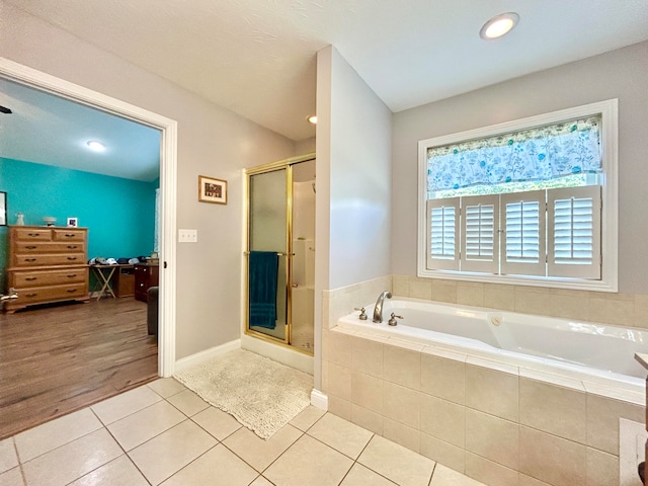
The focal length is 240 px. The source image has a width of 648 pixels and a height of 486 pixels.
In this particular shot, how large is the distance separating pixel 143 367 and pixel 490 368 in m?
2.62

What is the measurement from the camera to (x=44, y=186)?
433 centimetres

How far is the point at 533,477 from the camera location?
103cm

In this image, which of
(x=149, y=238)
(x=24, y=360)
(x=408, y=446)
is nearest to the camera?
(x=408, y=446)

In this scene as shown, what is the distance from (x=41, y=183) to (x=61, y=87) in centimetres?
444

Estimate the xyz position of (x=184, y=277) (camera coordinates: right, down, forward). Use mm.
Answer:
(-1214, 305, 2111)

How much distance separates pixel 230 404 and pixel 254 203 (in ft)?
5.96

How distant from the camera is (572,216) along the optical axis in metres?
1.77

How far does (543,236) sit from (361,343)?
1.64m

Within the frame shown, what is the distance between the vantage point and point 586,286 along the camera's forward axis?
1730 mm

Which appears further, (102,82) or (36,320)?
(36,320)

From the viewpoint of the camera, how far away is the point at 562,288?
180cm

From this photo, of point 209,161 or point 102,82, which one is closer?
point 102,82

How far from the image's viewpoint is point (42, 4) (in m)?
1.32

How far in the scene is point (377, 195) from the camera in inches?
88.1

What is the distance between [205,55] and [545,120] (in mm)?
2566

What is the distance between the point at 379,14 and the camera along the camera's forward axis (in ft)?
4.59

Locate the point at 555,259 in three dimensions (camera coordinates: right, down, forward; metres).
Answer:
(1.75, 0.13, 1.83)

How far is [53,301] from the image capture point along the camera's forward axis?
396 cm

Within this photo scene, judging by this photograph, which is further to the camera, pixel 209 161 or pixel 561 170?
pixel 209 161

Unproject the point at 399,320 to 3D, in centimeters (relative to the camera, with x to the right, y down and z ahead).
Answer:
(69, 70, 220)

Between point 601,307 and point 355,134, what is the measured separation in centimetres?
215

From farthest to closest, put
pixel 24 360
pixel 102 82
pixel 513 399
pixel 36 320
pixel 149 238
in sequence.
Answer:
1. pixel 149 238
2. pixel 36 320
3. pixel 24 360
4. pixel 102 82
5. pixel 513 399
